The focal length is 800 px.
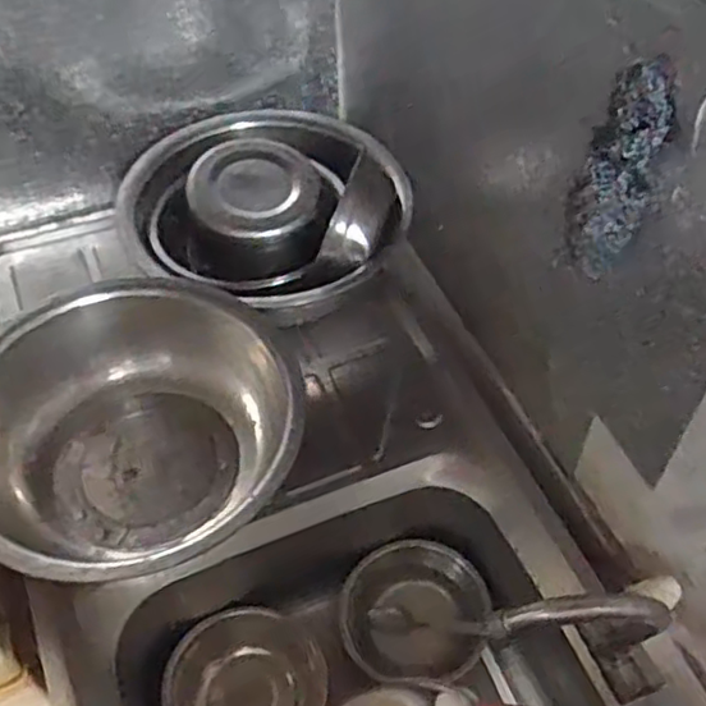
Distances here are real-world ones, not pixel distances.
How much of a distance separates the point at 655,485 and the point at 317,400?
15.88 inches

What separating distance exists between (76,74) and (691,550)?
34.32 inches

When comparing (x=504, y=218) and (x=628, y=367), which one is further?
(x=504, y=218)

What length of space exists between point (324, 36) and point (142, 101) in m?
0.254

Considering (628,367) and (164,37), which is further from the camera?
(164,37)

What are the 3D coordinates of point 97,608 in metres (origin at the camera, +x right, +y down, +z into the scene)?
(-0.240, 0.243, 0.756)

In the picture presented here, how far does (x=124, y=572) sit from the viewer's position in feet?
2.241

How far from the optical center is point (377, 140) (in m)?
1.081

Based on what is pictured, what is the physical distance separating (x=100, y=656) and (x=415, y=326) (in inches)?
20.81

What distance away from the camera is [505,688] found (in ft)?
2.795

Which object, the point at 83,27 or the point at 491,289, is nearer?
the point at 491,289

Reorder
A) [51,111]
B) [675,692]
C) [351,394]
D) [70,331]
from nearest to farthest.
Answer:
[675,692] < [70,331] < [351,394] < [51,111]

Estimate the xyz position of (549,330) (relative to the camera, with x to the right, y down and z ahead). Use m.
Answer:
(0.194, -0.021, 0.777)

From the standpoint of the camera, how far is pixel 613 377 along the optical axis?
0.684m

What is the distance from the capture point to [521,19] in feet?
2.217

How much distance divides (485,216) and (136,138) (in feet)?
1.696

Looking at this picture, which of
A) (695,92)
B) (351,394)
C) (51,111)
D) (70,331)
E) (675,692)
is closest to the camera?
(695,92)

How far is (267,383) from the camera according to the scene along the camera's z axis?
82.8 cm

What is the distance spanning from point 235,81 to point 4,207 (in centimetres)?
34.3

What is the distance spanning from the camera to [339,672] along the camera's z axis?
859 mm

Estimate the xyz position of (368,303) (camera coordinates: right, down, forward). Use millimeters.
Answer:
(23, -62, 1059)

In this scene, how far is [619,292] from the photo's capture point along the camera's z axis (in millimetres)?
636

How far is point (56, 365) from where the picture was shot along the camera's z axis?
2.720ft
